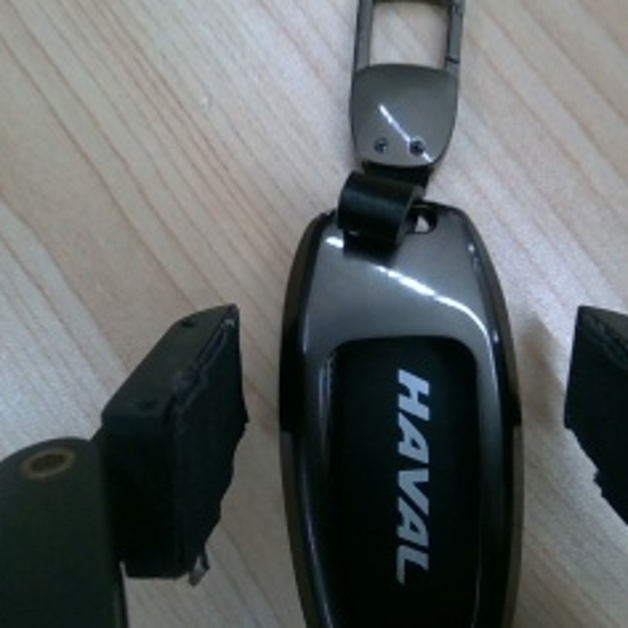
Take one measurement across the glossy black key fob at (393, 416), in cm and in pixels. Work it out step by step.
Real size ≈ 3.9 cm
Edge pixels: (283, 416), (517, 416)
Apparent size = 517 - 283 = 234 px
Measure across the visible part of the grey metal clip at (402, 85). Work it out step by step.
Real size ≈ 2.0 cm
Edge pixels: (352, 82), (455, 89)
Apparent size = √((455 - 352)² + (89 - 82)²) = 103 px
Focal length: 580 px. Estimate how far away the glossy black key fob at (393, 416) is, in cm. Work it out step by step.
Depth = focal length · real size / apparent size = 580 · 3.9 / 234 = 9.7 cm
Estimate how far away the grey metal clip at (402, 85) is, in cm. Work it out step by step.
Depth = focal length · real size / apparent size = 580 · 2.0 / 103 = 11.3 cm
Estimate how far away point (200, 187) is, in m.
0.117
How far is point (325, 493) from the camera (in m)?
0.097
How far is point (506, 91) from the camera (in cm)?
11.8
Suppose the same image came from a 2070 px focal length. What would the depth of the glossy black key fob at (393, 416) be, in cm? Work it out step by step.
Depth = focal length · real size / apparent size = 2070 · 3.9 / 234 = 34.5 cm
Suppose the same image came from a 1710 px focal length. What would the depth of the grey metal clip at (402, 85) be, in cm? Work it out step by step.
Depth = focal length · real size / apparent size = 1710 · 2.0 / 103 = 33.2 cm
